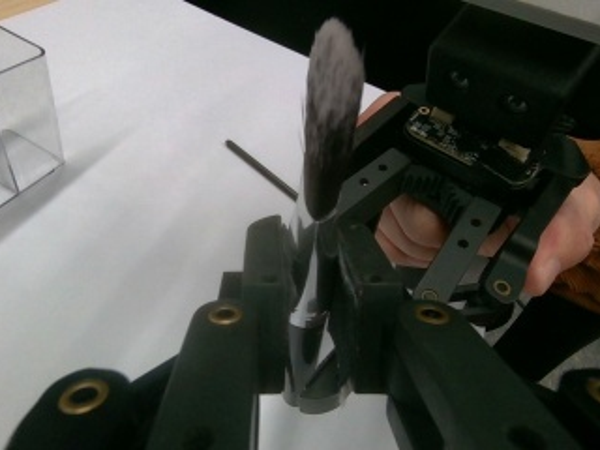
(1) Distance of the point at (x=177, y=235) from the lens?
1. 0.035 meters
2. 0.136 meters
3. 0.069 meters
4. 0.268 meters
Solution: 4
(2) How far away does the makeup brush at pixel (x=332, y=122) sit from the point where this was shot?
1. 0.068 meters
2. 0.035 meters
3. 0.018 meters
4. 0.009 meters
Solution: 1
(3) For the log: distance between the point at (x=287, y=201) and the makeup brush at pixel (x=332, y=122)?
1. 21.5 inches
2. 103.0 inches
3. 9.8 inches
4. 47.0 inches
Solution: 3
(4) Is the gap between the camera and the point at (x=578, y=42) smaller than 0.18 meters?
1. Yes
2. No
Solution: 1
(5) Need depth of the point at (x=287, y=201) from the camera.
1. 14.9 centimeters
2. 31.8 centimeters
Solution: 2
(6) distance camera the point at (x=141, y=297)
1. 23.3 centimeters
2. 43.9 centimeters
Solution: 1
